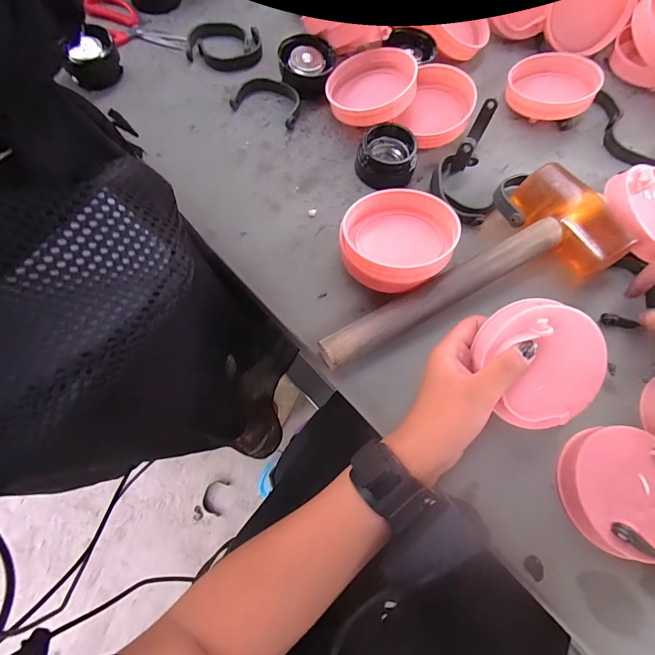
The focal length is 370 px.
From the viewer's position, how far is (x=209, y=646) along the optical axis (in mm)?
237

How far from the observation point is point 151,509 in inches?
35.88

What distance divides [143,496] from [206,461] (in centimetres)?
16.8

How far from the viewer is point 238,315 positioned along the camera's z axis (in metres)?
0.381

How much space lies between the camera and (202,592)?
0.861 feet

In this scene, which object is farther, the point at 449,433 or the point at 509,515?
the point at 509,515

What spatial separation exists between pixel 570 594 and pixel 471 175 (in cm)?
38.4

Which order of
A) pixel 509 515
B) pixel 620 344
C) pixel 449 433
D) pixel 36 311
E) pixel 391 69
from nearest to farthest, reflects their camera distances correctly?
pixel 36 311, pixel 449 433, pixel 509 515, pixel 620 344, pixel 391 69

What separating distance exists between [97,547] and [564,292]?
1.067m

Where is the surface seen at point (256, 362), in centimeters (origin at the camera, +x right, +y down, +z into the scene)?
(-8.3, 4.1, 43.3)

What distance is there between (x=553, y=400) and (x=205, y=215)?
331 millimetres

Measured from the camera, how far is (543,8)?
0.437 meters

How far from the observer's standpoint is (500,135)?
423 mm

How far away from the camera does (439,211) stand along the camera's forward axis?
0.329 metres

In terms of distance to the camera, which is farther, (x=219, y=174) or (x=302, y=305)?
(x=219, y=174)

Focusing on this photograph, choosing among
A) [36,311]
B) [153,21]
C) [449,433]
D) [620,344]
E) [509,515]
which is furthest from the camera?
[153,21]

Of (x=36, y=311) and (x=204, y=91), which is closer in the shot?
(x=36, y=311)

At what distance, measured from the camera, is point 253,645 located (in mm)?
249

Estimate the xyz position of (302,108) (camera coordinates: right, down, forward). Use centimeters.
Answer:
(-2.7, -24.3, 41.2)

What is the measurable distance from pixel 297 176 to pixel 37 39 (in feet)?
0.801

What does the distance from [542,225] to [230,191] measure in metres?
0.297

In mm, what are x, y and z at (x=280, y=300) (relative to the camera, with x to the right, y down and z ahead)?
(-42, -24, 336)

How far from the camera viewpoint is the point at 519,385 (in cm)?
27.2
